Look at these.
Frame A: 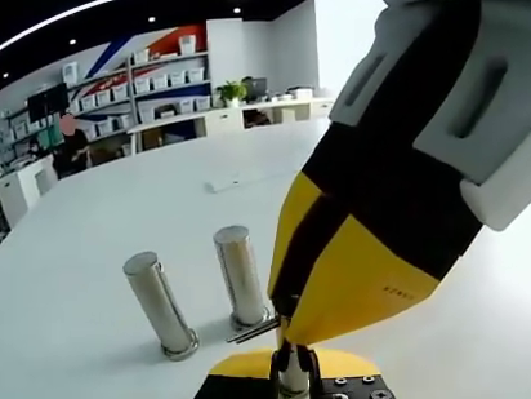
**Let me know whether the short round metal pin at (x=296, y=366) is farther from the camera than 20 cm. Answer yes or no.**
no

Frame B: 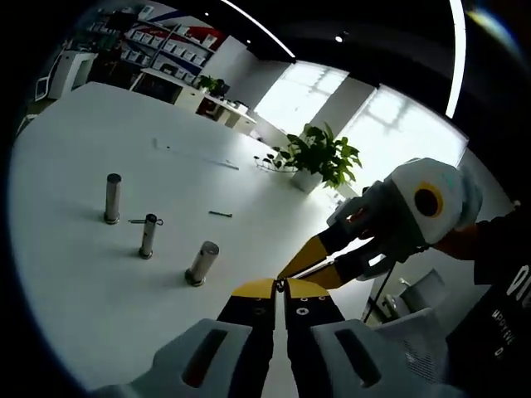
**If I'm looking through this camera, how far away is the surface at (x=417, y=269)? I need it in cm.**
Around 166.1 cm.

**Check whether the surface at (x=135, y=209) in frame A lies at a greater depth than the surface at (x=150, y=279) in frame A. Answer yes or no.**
yes

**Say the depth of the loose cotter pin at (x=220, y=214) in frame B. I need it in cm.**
Approximately 33.3 cm.

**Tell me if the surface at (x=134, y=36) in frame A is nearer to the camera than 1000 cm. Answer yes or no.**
yes

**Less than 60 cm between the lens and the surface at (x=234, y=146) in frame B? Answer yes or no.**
no

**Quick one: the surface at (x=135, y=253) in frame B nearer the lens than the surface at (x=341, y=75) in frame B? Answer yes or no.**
yes

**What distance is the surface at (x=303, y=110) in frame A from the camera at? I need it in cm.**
Approximately 335.1 cm.

